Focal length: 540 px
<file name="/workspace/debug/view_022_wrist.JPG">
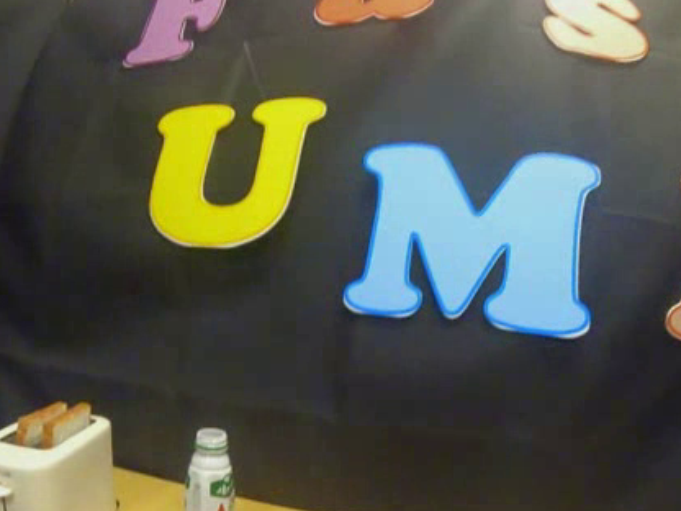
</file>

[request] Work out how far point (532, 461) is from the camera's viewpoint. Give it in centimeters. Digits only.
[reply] 65.6
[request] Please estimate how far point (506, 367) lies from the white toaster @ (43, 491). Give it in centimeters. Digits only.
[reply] 61.8
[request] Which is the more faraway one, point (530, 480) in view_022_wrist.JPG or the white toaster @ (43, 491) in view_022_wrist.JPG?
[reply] point (530, 480) in view_022_wrist.JPG
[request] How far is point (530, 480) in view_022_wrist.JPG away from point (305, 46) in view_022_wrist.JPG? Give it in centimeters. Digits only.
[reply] 86.2
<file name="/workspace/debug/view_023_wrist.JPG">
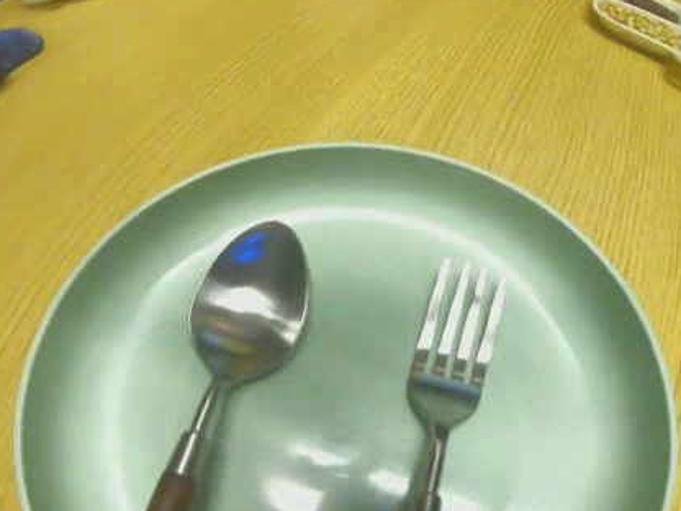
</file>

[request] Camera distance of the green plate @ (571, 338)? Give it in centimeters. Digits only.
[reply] 17.1
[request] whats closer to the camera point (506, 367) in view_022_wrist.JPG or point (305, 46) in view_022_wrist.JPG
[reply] point (506, 367) in view_022_wrist.JPG
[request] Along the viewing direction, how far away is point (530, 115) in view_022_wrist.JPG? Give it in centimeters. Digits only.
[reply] 74.6
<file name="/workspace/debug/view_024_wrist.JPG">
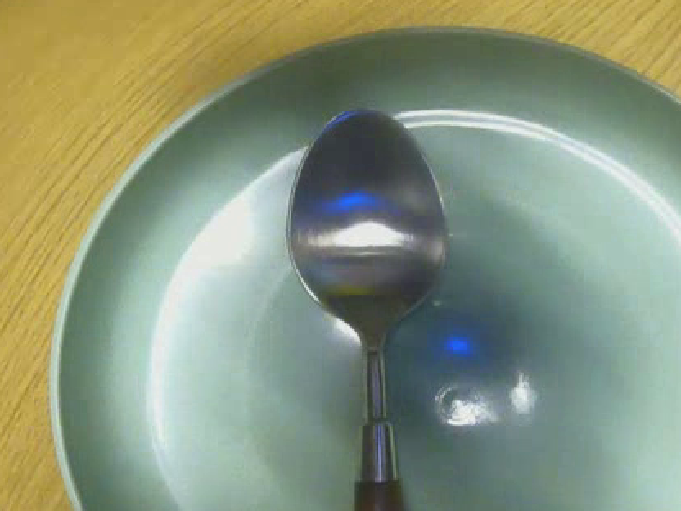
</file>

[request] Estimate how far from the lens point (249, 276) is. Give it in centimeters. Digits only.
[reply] 14.2
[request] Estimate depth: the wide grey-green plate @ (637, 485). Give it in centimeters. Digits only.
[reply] 11.9
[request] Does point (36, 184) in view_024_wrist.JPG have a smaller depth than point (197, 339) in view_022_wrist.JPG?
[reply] yep
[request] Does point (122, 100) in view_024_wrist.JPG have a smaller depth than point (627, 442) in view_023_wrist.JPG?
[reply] nope
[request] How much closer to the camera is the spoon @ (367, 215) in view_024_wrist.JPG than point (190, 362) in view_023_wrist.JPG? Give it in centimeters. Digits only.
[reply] 4.4
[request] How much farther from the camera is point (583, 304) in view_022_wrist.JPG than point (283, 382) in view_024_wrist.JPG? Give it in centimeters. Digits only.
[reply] 54.0
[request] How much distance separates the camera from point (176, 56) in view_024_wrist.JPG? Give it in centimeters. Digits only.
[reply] 17.3
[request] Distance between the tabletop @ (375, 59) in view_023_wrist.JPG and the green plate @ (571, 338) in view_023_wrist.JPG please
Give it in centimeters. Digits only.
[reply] 20.7
